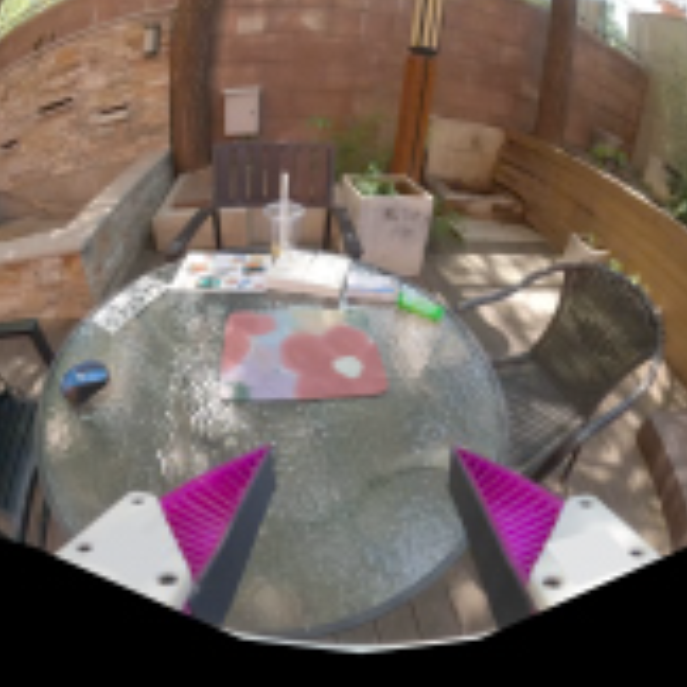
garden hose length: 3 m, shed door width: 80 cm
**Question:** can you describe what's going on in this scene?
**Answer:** a two-fingered gripper with magenta ribbed pads is held over a round textured glass table on a sunny patio. the table has a flowery mat, a clear cup with a straw, some papers and a few small objects on it. chairs, planters and walls surround it.

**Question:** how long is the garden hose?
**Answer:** the garden hose is 3 m long.

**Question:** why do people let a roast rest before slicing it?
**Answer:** resting lets the juices settle back into the meat so less runs out when you cut it.

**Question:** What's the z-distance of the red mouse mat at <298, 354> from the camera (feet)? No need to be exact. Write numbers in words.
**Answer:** Two feet.

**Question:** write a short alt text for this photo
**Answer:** a gripper reaches over a round glass patio table with a floral mat and a few small items on it.

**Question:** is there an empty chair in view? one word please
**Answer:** yes

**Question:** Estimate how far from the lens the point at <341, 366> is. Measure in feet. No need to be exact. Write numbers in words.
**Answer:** Two feet.

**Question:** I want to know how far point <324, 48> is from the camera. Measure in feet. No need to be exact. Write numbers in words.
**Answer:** Eight feet.

